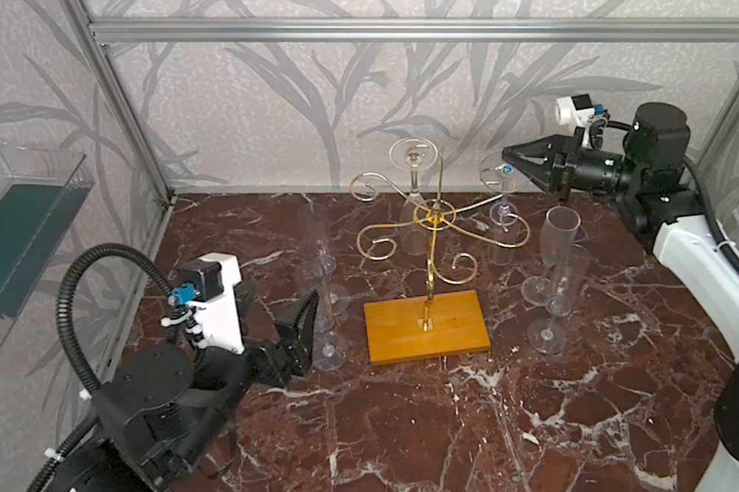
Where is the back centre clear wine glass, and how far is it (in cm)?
(413, 155), 81.2 cm
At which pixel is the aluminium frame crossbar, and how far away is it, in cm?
(725, 28), 96.0 cm
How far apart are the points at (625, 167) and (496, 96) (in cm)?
45.1
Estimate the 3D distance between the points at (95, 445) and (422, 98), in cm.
84.5
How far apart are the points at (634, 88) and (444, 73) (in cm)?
37.5
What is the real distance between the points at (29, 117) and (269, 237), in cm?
46.4
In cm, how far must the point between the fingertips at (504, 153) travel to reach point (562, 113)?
9.7
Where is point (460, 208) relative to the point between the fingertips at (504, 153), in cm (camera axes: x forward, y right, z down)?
0.1, -6.1, 7.7
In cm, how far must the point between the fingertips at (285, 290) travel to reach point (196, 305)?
13.5
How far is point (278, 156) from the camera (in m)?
1.22
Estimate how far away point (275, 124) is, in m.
1.15
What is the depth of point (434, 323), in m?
1.00
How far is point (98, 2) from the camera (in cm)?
93.6
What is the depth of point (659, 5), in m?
0.96
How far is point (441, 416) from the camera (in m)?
0.91
